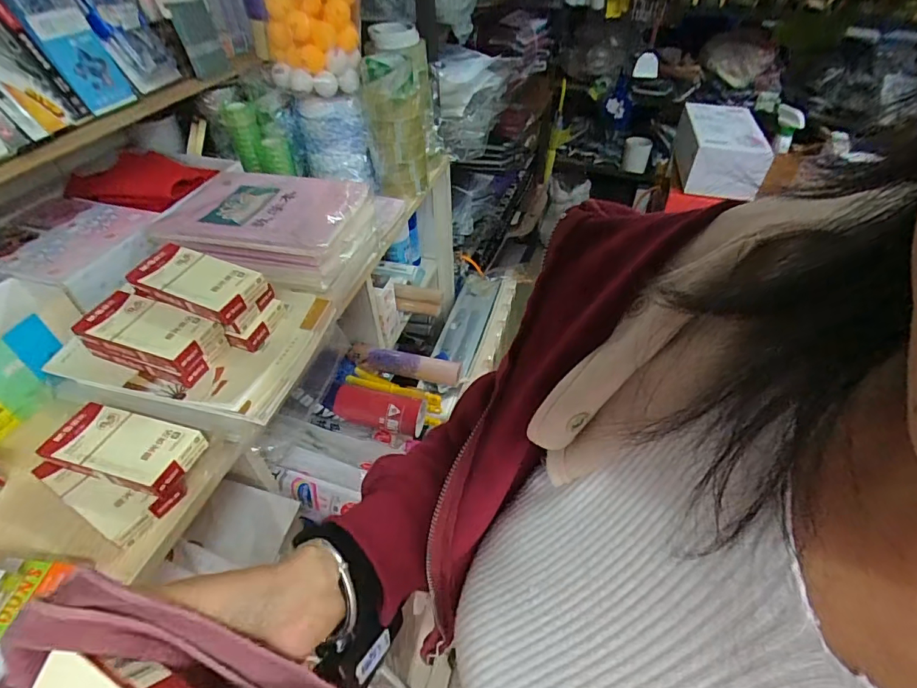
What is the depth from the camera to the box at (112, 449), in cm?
48.5
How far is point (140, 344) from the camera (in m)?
0.513
